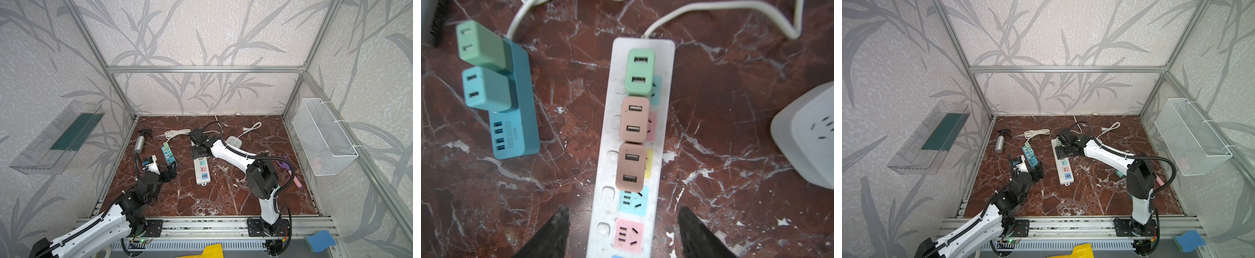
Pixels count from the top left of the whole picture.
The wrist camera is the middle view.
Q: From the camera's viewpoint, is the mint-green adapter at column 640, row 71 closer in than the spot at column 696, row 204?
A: Yes.
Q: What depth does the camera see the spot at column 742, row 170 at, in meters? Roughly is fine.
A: 0.19 m.
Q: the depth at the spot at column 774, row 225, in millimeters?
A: 184 mm.
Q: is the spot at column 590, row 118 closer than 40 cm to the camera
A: Yes.
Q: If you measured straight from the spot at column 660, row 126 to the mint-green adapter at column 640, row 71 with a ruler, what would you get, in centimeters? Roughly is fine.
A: 7 cm.
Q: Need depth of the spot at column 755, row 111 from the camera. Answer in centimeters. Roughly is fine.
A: 19 cm.
